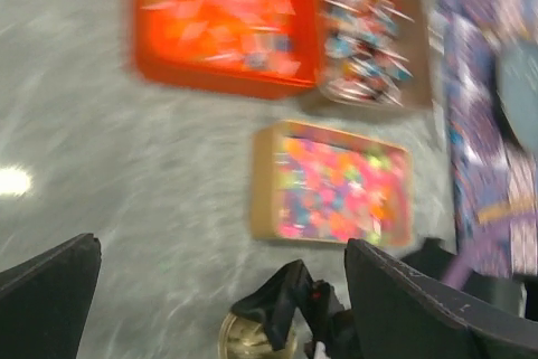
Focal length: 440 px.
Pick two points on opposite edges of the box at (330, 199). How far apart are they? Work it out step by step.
Actual span: about 12.6 cm
Opposite edges: (329, 243), (334, 129)
Span in the image = sqrt((334 - 329)^2 + (243 - 129)^2) = 114 px
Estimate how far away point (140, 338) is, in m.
0.377
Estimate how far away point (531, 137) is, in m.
0.743
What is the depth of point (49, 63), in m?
0.360
